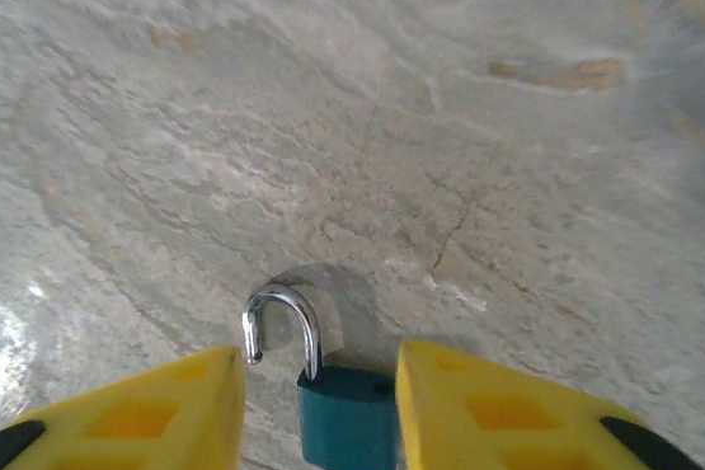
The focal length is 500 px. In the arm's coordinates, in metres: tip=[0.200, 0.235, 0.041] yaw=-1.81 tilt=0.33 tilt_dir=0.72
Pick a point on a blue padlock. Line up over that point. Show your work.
Blue padlock: at (348, 421)
Going straight down, the gripper lands at: (351, 298)
Offset right in the picture ≈ 0.001 m
Offset up in the picture ≈ -0.029 m
Picture right, in the arm's axes = (cos(yaw), sin(yaw)) = (cos(-1.81), sin(-1.81)) = (-0.237, -0.972)
Picture up, in the arm's axes = (-sin(yaw), cos(yaw)) = (0.972, -0.237)
Move = offset right × picture right + offset up × picture up = 0.001 × (-0.237, -0.972) + (-0.029) × (0.972, -0.237) = (-0.028, 0.006) m
Goal = tip + move = (0.200, 0.235) + (-0.028, 0.006) = (0.172, 0.241) m
Length of the move = √((-0.028)² + 0.006²) = 0.029 m
Lined up before the move (within 0.02 m)? 0.029 ≥ 0.02, so no
